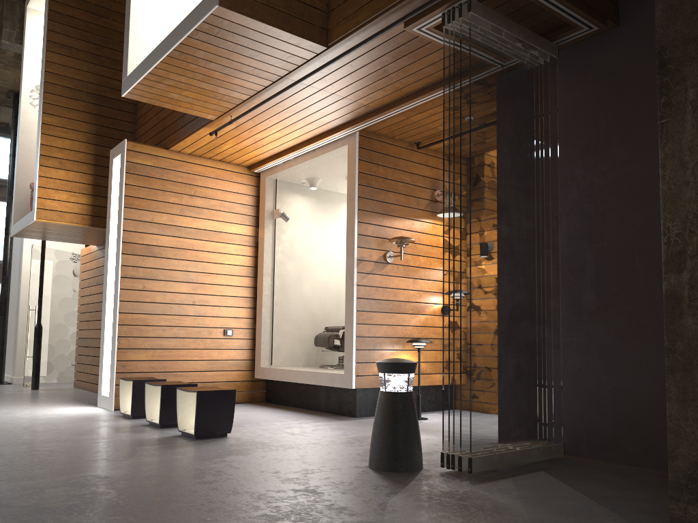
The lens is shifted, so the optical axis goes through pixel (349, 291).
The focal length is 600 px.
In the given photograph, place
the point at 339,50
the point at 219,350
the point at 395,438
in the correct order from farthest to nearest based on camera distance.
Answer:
1. the point at 219,350
2. the point at 339,50
3. the point at 395,438

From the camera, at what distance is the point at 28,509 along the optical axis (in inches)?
110

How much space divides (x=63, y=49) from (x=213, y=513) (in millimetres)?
7076

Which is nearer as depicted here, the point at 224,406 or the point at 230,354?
the point at 224,406

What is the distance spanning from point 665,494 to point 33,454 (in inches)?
156

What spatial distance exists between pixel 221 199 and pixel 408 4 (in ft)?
13.7

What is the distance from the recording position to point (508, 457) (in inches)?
150

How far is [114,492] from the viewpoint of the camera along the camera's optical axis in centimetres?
313

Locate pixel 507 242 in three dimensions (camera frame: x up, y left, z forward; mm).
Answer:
(323, -1032, 3932)

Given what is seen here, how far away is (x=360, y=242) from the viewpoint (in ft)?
20.8

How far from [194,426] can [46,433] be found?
4.34ft

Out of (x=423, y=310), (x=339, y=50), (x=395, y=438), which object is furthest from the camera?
(x=423, y=310)

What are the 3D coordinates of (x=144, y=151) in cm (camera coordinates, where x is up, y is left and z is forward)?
(164, 239, 705)

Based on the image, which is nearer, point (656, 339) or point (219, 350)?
point (656, 339)

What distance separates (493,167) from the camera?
12.7 feet

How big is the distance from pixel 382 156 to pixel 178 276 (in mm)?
2803

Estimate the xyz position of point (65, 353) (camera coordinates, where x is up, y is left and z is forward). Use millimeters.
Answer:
(-1075, 4963, 10553)

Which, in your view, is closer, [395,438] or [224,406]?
[395,438]

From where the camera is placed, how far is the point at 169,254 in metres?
7.16

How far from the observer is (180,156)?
7.32m

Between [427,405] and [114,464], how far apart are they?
402cm

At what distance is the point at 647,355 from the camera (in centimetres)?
398

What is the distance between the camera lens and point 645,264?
159 inches
